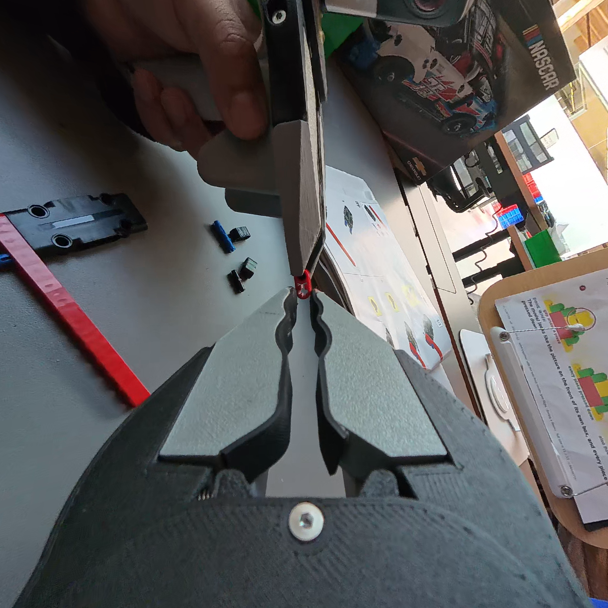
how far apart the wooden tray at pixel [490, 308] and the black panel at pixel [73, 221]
around 456 millimeters

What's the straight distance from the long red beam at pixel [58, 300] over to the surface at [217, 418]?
around 110 millimeters

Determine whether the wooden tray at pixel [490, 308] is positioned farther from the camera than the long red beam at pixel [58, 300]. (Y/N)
Y

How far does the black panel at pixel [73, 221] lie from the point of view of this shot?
around 147 millimeters

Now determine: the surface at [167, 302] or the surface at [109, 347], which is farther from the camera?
the surface at [167, 302]

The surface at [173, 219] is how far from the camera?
around 196 millimeters

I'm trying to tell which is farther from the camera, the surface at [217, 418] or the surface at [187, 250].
the surface at [187, 250]

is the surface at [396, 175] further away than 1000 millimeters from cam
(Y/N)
N

